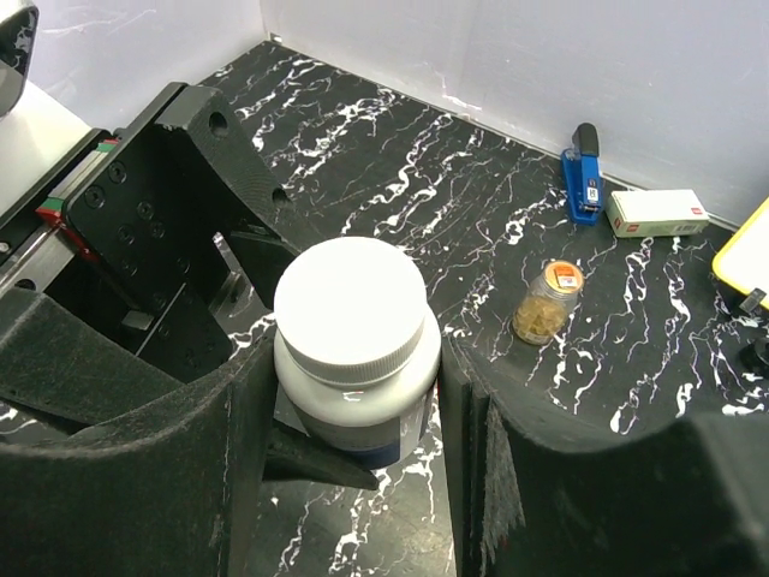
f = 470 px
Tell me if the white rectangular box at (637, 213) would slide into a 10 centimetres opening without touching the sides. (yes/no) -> yes
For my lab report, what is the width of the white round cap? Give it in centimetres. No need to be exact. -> About 4 centimetres across.
